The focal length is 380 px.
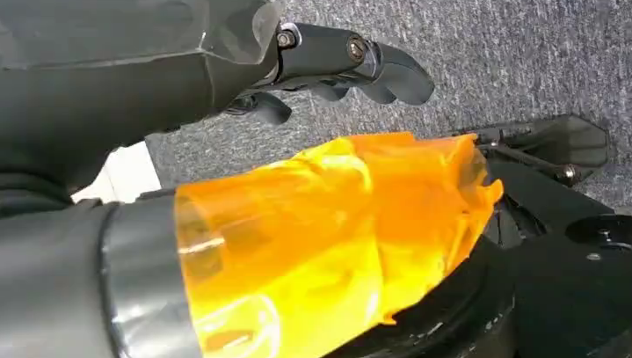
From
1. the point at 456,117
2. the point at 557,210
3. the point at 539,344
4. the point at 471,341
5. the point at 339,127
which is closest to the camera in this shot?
the point at 471,341

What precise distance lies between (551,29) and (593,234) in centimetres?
39.9

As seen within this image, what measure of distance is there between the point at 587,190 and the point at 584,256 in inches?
16.42

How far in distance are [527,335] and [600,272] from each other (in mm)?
64

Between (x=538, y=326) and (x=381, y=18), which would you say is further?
(x=381, y=18)

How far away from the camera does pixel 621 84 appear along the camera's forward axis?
0.470m

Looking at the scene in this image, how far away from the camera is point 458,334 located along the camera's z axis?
9.2 centimetres

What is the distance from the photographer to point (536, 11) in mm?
505

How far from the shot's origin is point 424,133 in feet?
2.090

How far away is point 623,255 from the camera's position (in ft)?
0.582

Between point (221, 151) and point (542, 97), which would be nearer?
point (542, 97)

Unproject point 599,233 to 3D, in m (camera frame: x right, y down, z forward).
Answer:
(0.173, 0.033, 0.218)

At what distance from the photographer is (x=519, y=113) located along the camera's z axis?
0.544 metres

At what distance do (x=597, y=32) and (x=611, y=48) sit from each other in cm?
2.7

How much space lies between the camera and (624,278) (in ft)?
0.522

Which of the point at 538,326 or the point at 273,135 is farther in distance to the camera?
the point at 273,135

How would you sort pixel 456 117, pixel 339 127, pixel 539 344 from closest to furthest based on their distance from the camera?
pixel 539 344 < pixel 456 117 < pixel 339 127

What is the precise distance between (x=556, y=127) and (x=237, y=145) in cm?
65.3

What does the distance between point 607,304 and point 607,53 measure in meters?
0.470

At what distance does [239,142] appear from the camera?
899 mm

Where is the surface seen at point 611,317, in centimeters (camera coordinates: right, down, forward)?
(11.5, 5.4, 13.7)

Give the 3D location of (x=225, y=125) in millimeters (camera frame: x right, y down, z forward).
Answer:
(-212, -126, 905)

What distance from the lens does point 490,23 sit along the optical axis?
0.539 metres
